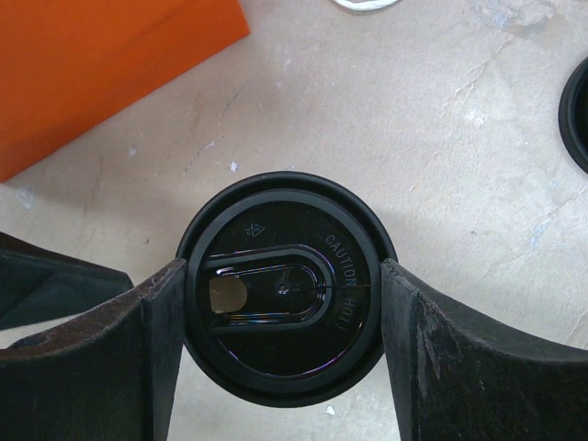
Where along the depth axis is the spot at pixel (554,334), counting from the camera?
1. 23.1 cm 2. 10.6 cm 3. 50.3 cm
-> 1. 23.1 cm
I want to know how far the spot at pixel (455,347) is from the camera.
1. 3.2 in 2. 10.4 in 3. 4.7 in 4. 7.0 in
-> 1. 3.2 in
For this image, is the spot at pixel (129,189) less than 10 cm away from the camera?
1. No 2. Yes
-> 1. No
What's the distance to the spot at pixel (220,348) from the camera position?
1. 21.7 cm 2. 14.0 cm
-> 2. 14.0 cm
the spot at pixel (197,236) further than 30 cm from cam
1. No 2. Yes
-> 1. No
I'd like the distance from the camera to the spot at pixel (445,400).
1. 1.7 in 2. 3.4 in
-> 2. 3.4 in
